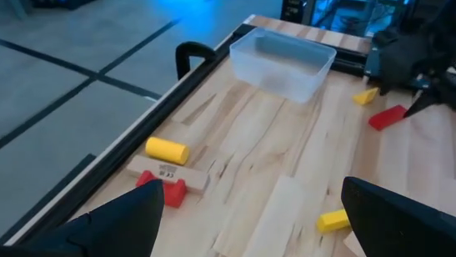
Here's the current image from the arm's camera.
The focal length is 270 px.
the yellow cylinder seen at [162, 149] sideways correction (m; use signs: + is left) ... +0.11
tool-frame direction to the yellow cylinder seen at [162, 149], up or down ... down
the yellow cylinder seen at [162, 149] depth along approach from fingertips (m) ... 0.29
